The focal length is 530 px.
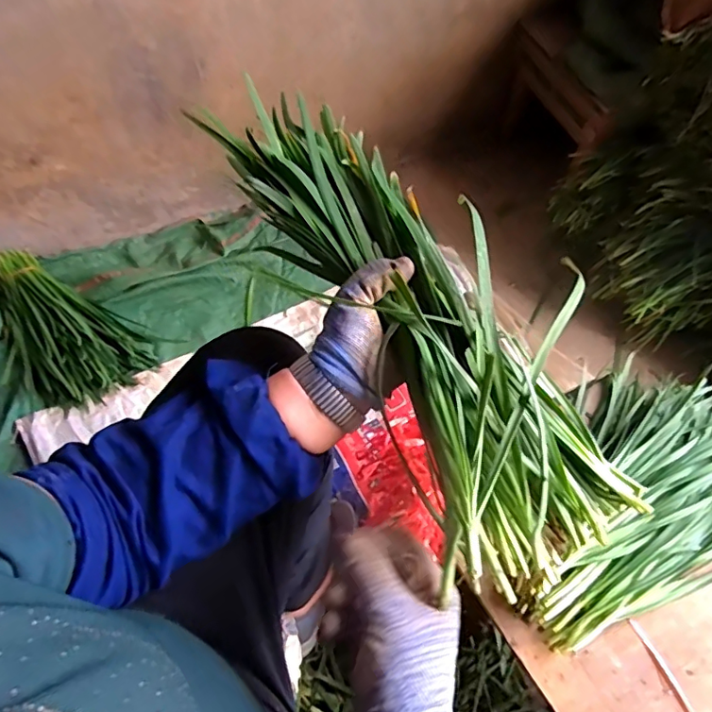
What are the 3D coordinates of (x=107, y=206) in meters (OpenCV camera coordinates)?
(-0.523, -0.314, 1.106)

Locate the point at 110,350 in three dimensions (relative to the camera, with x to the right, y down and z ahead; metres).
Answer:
(-0.470, -0.010, 1.009)

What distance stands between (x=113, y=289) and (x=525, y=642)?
0.965m

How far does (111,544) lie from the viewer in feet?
1.159

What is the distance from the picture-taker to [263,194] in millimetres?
418

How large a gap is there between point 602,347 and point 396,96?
727 mm

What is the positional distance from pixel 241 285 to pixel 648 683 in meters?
0.962

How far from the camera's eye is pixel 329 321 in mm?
410

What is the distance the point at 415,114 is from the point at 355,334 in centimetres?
105.6

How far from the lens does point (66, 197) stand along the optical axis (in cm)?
104.6

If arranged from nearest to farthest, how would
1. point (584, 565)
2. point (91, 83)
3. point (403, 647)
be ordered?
point (403, 647), point (584, 565), point (91, 83)

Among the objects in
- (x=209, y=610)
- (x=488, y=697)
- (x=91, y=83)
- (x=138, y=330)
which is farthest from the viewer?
(x=138, y=330)

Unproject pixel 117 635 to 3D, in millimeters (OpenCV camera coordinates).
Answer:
(-122, 143, 270)

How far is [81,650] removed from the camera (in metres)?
0.247

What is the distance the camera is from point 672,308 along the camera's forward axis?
3.304 feet

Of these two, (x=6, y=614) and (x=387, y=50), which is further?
(x=387, y=50)

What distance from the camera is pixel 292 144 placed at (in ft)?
1.404

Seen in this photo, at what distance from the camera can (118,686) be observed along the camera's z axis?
0.244 meters

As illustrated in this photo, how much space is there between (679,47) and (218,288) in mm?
955

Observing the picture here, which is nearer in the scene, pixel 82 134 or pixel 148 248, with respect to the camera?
pixel 82 134

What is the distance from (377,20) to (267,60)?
0.235 meters

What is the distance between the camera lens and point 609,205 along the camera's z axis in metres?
1.059

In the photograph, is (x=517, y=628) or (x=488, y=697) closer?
(x=517, y=628)
